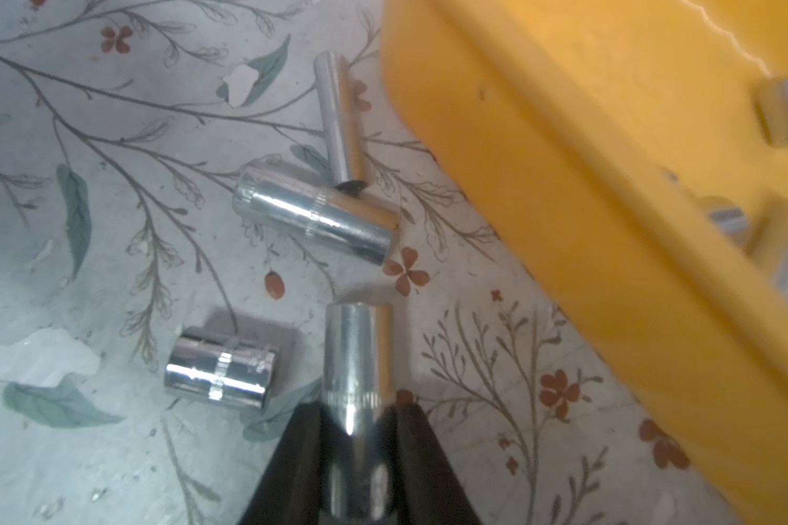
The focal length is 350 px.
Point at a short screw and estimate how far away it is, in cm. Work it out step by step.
Pixel: (220, 371)
Endpoints: (169, 357), (272, 381)
Size in pixels = √((272 - 169)² + (381 - 357)²) = 106 px
True size ≈ 2.7 cm
Depth = focal length × true size / size in pixels = 350 × 2.7 / 106 = 8.9 cm
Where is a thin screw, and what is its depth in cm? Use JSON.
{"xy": [338, 121], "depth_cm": 12.0}
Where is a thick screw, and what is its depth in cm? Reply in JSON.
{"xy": [315, 213], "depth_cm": 10.4}
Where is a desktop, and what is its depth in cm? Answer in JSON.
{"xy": [19, 242], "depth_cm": 10.9}
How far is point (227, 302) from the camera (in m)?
0.110
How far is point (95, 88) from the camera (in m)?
0.125
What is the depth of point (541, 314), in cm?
11.9
